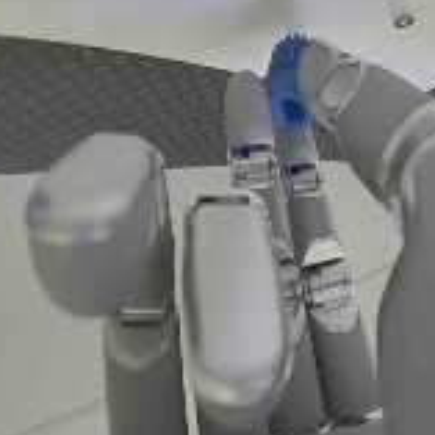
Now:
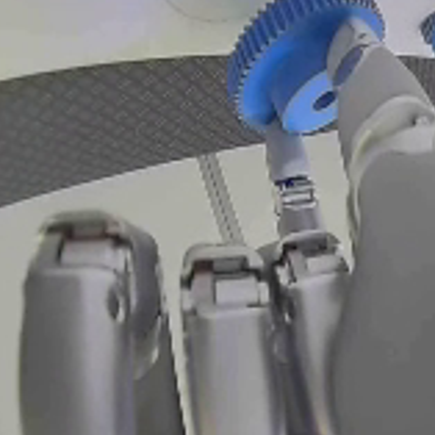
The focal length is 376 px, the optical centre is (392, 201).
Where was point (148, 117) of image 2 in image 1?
out of view
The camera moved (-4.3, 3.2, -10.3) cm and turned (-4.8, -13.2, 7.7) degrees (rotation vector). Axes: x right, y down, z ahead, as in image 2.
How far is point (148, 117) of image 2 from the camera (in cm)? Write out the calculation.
In image 1: out of view, so can't triangulate
Depth: about 17.7 cm
